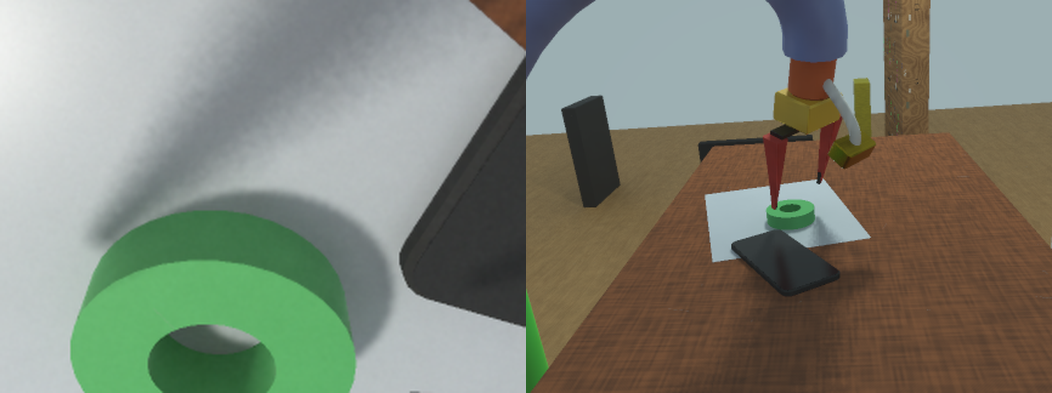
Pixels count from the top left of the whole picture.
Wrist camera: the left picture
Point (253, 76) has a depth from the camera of 12.2 cm.
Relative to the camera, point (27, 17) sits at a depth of 11.4 cm.
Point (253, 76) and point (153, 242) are 4.4 cm apart.
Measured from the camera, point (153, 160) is 13.3 cm away.
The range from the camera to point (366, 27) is 11.7 cm.
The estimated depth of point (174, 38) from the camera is 11.7 cm.
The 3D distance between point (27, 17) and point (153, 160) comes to 4.0 cm.
